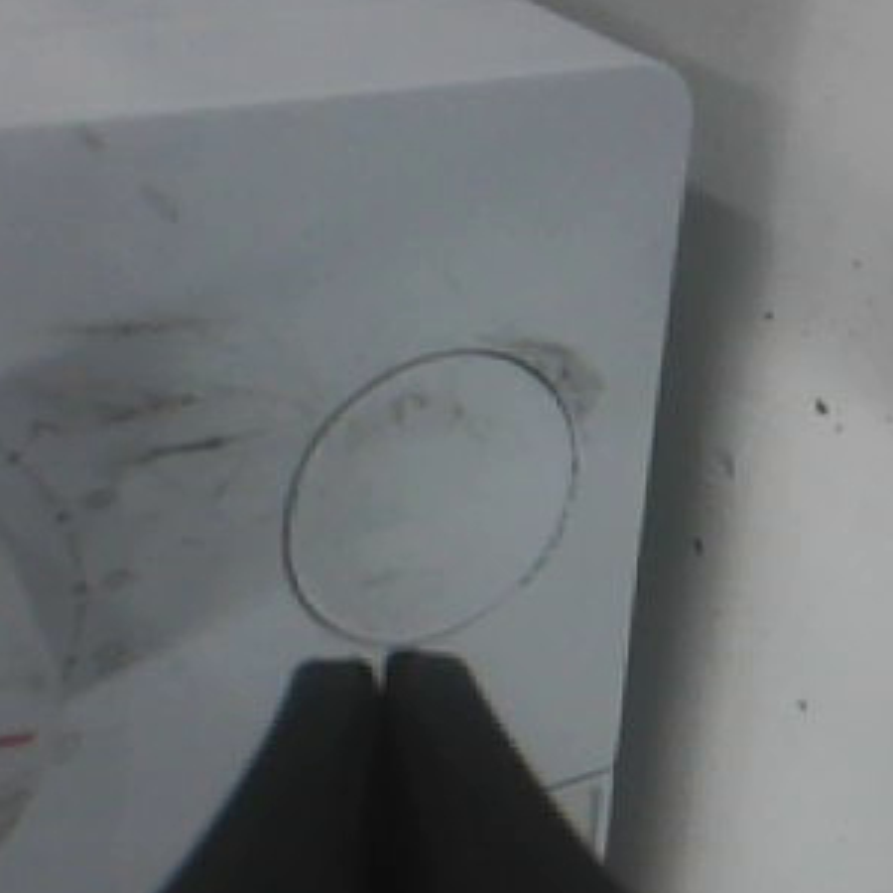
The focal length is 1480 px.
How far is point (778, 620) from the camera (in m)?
0.183
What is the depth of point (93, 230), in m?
0.132
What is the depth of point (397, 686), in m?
0.109
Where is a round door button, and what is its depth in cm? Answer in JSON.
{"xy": [433, 492], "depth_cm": 16.0}
